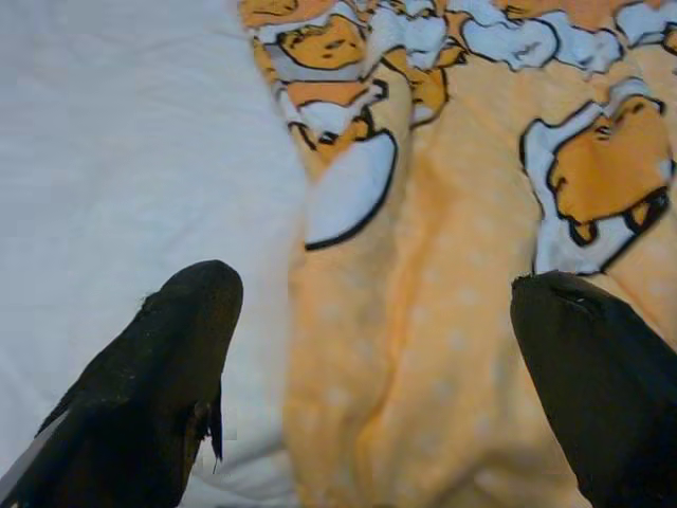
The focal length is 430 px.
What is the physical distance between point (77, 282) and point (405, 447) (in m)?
0.26

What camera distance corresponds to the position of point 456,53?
0.48 meters

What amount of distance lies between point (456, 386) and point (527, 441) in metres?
0.05

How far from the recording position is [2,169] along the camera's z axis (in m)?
0.42

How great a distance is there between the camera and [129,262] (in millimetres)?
330

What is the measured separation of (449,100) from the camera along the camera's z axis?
41.8cm

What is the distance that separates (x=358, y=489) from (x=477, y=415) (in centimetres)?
7.6

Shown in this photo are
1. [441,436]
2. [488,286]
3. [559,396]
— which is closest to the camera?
[559,396]

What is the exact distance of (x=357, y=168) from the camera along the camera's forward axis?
0.29 metres

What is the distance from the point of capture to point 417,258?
0.921 feet

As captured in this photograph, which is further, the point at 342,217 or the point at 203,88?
the point at 203,88

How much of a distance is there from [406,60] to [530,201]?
0.639ft

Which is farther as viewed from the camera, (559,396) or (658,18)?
(658,18)

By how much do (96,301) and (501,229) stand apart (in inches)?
11.29

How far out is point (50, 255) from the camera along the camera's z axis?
13.40 inches

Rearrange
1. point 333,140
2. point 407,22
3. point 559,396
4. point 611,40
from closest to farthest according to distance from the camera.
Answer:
1. point 559,396
2. point 333,140
3. point 611,40
4. point 407,22

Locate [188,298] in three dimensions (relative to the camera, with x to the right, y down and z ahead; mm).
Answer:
(-28, 8, 79)

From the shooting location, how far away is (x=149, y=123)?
18.24 inches

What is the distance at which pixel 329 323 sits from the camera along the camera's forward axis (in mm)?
243

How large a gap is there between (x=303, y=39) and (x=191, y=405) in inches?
22.36

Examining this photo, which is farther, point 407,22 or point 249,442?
point 407,22

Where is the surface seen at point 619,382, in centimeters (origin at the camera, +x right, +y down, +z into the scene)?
(4.2, 1.9, 6.6)

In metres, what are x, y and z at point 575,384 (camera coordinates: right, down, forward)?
(0.041, 0.022, 0.076)
